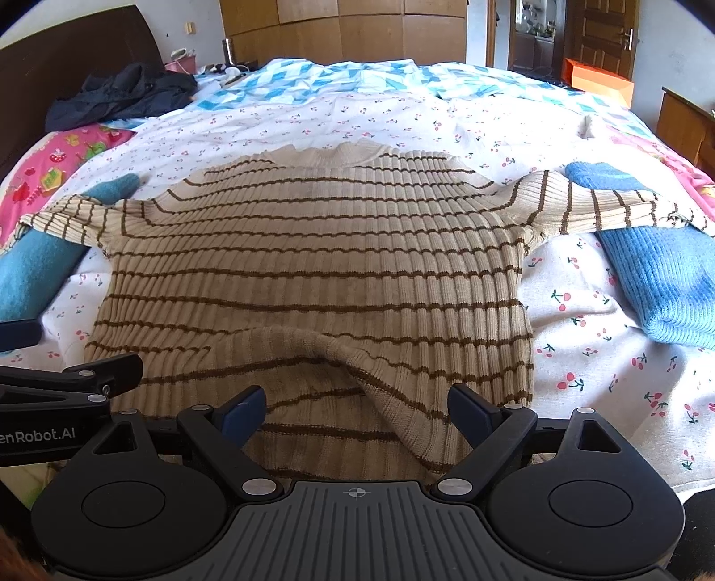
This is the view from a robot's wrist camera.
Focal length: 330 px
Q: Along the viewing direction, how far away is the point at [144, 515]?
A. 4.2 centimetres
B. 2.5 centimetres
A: A.
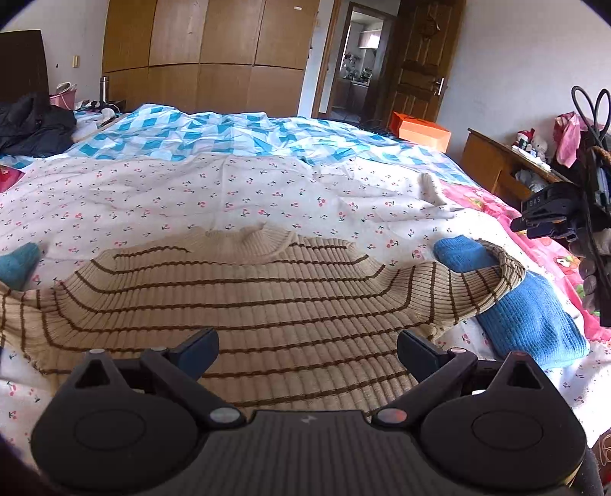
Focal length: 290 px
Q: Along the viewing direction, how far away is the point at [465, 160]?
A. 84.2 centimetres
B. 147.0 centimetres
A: B.
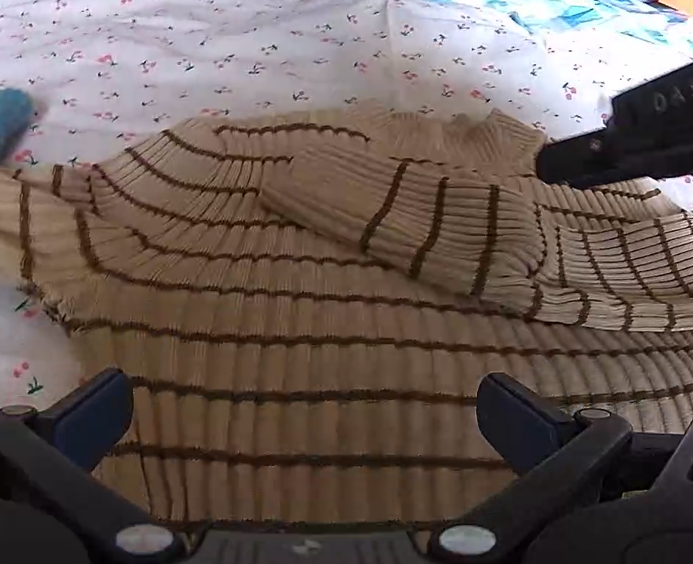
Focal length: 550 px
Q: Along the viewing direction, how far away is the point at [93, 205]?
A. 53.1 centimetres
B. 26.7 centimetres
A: B.
